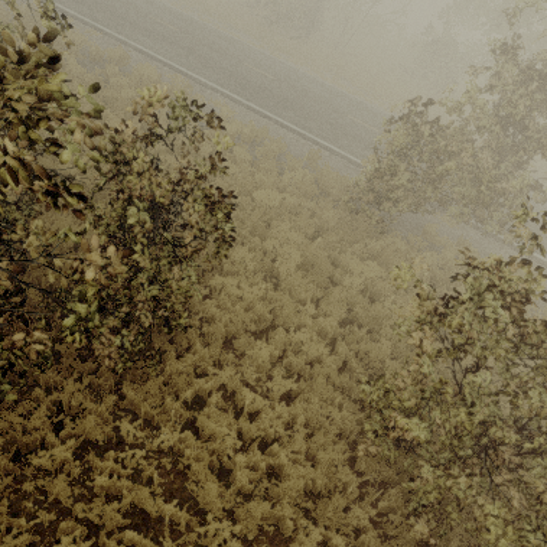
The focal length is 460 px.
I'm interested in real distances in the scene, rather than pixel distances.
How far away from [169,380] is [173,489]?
1.66 m

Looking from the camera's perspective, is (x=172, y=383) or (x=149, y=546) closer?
(x=149, y=546)

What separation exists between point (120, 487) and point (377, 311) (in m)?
6.29

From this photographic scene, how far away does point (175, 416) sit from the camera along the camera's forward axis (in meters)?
6.82

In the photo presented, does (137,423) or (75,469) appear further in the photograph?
(137,423)

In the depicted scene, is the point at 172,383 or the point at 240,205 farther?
the point at 240,205

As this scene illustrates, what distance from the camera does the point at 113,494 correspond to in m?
5.67

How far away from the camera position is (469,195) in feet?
39.6

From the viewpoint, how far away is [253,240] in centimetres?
1085

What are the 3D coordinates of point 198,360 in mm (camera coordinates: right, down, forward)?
(-1297, 1490, 7656)

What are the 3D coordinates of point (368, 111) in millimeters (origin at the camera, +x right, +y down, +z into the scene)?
(4100, -7062, 21516)

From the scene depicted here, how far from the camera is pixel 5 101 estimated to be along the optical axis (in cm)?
284

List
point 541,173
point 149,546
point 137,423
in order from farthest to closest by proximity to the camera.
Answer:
point 541,173 → point 137,423 → point 149,546

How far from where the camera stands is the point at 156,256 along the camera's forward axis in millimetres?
5650

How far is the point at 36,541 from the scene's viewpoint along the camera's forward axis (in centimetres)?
497

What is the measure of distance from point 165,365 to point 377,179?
776cm

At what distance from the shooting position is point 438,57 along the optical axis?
28.3 metres

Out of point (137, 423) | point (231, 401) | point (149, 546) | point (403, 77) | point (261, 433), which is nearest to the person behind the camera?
point (149, 546)

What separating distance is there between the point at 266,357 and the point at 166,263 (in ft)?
9.05

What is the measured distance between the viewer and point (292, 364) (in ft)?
27.6

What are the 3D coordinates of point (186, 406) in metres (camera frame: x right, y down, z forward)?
(-1.40, 2.13, 7.12)

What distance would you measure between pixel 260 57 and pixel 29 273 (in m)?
18.1

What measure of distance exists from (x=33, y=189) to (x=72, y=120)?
21.5 inches
